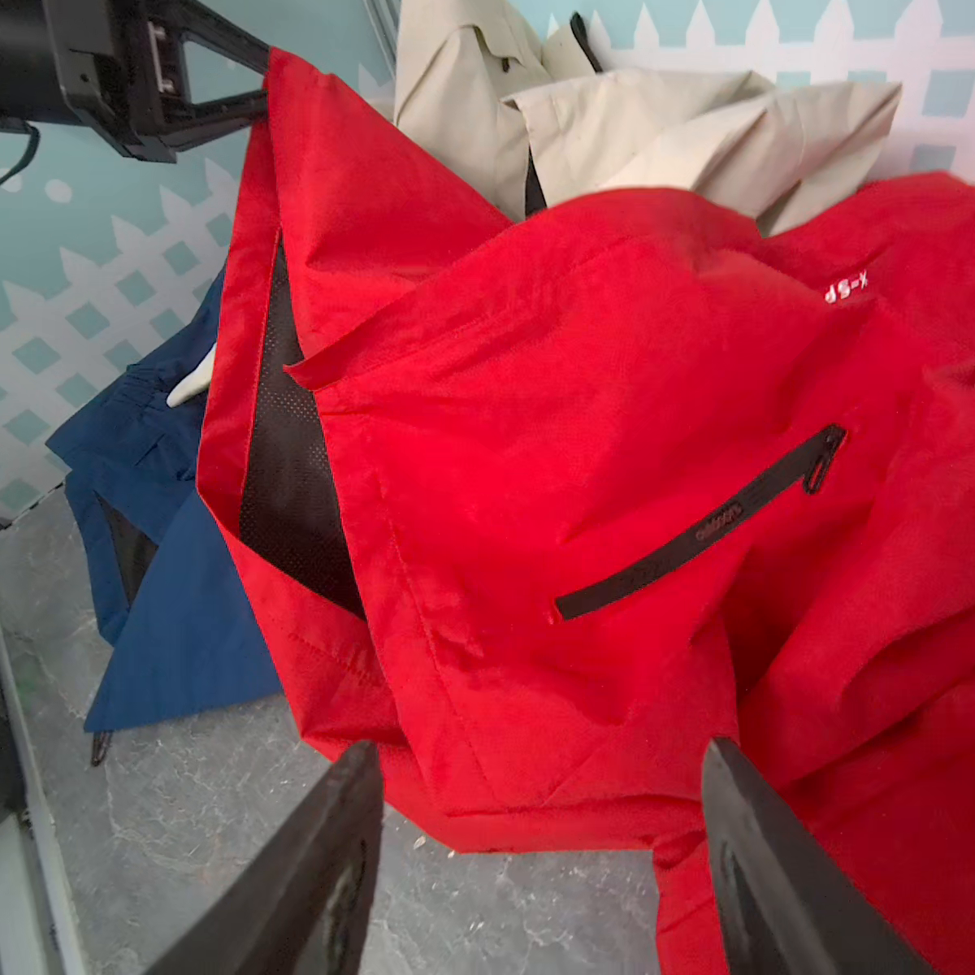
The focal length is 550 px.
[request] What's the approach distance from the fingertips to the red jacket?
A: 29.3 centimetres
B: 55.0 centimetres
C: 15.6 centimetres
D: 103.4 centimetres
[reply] C
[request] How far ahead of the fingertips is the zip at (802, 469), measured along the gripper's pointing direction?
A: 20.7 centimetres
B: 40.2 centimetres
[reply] A
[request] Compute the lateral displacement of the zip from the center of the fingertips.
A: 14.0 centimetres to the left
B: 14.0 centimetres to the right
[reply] B
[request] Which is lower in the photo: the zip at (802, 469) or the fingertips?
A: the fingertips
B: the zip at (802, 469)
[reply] A
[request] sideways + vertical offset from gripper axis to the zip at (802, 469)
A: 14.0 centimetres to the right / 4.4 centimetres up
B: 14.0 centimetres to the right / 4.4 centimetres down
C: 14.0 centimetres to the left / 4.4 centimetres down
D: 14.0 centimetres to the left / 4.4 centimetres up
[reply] B
